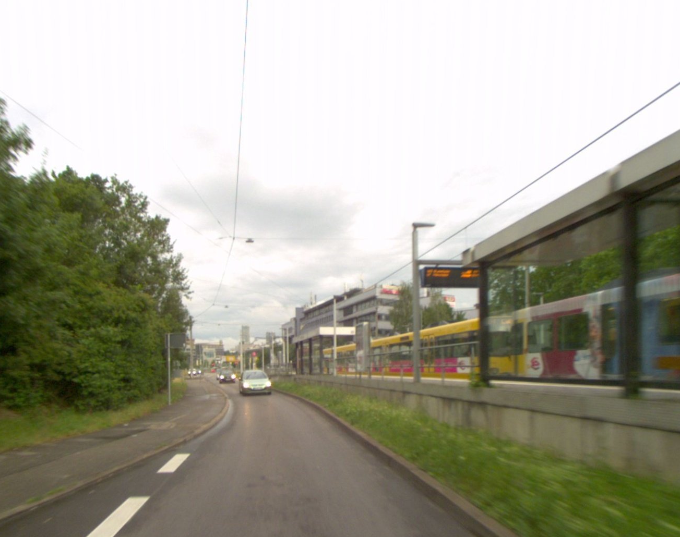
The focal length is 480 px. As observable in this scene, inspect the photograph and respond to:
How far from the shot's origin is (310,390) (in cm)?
2212

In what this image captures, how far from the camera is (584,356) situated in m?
15.1

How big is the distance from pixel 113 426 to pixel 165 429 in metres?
1.40

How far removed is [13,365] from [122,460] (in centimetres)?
413

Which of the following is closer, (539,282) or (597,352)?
(597,352)

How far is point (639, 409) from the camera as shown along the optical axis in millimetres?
5412

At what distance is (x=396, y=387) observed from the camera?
13733 millimetres

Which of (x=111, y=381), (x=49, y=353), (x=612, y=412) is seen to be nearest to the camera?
(x=612, y=412)

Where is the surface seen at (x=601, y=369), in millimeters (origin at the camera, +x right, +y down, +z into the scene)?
(7340, 2973, 14267)

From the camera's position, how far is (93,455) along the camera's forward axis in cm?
781

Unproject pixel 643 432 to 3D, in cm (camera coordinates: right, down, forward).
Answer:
(321, 179, 526)

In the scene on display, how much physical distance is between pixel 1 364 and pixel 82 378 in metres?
2.21

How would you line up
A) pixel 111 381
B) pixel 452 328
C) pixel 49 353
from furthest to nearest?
pixel 452 328 → pixel 111 381 → pixel 49 353

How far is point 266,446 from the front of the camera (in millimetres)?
9427

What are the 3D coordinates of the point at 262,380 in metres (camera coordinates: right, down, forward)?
(-4.69, 6.55, 26.97)

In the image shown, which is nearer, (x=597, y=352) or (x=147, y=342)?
(x=597, y=352)

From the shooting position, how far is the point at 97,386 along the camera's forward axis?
11.7 m

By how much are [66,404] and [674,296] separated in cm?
1350

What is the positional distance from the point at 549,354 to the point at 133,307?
44.5 feet

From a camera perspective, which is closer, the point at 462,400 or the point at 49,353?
the point at 462,400

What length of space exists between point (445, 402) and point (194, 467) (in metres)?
5.63

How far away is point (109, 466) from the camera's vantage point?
7033 millimetres

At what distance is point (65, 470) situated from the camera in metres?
6.60
